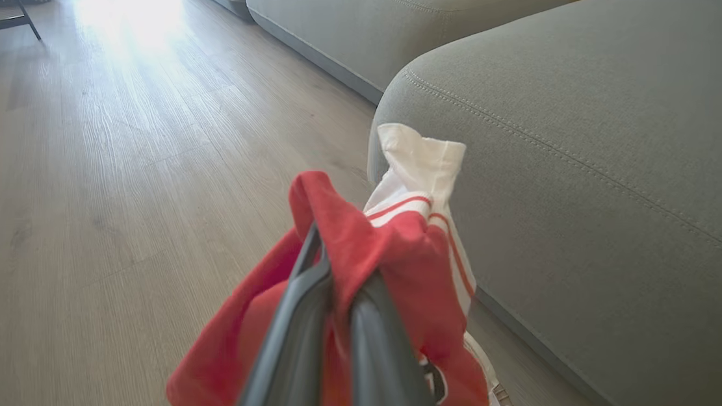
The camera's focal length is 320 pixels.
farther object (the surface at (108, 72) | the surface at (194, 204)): the surface at (108, 72)
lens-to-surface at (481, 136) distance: 0.39 metres
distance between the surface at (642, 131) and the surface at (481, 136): 0.16 metres
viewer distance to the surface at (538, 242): 0.38 metres
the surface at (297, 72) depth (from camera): 1.19 metres
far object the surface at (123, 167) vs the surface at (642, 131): the surface at (123, 167)
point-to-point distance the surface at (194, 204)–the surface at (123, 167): 0.28 metres
